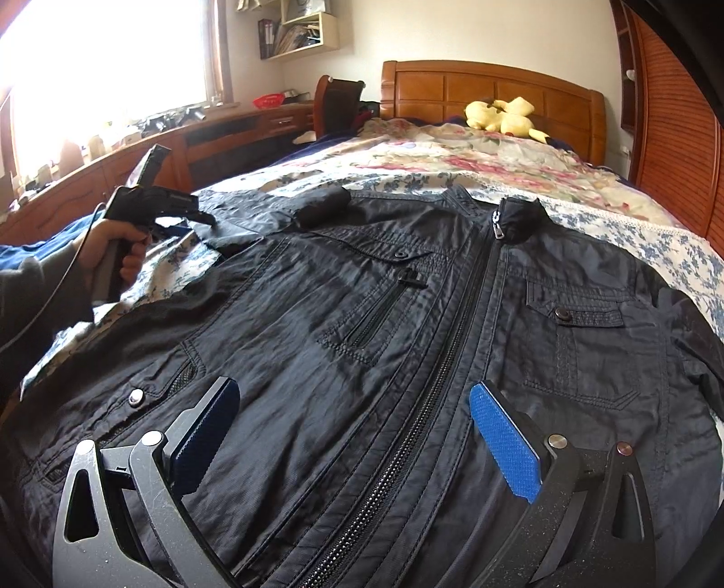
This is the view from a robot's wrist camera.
[INFO] the point at (188, 199) distance to camera: 298 mm
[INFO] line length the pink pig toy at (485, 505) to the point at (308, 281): no pink pig toy visible
[INFO] can see the black zip-front jacket: yes
[INFO] camera proximity the point at (382, 481) vs the wooden desk at (217, 140): the point at (382, 481)
[INFO] point-to-point distance the wooden headboard at (488, 91)–the point at (455, 272): 1640 mm
[INFO] yellow plush toy (x, y): (501, 116)
